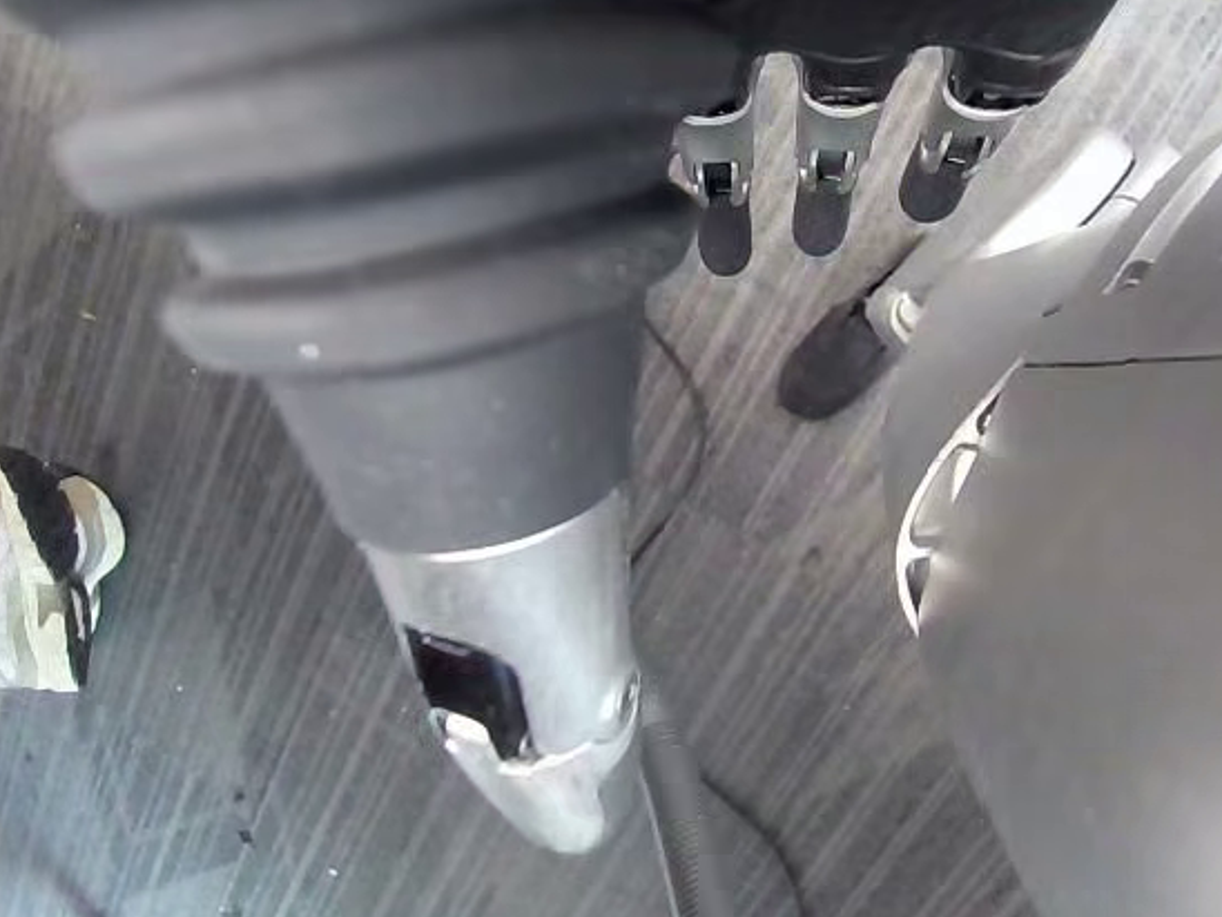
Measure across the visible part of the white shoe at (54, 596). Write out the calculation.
Actual size ≈ 22.8 cm
Endpoints: (54, 467), (54, 690)
Size in pixels = 690 - 467 = 223 px
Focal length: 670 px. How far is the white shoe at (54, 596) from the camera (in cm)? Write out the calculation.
Distance from the camera = focal length · actual size / size in pixels = 670 · 22.8 / 223 = 68.5 cm
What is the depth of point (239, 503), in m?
0.728
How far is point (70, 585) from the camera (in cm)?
68.0
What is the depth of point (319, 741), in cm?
75.4
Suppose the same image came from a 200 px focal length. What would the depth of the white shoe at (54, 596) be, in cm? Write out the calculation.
Distance from the camera = focal length · actual size / size in pixels = 200 · 22.8 / 223 = 20.4 cm
